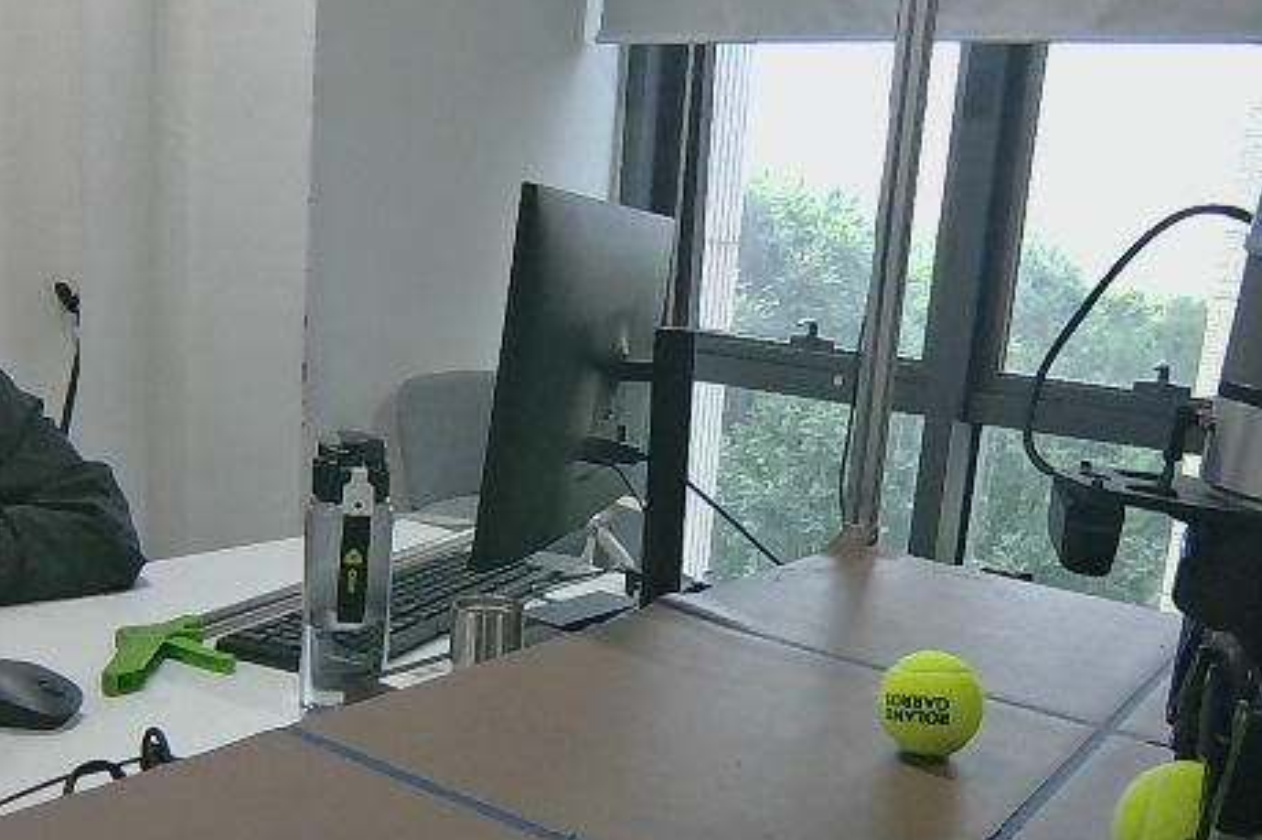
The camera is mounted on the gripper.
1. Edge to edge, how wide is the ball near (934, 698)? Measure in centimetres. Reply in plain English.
The physical width of the ball near (934, 698) comes out to 6.6 cm.
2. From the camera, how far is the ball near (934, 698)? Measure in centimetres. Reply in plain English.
The ball near (934, 698) appears at a camera distance of 80.1 cm.
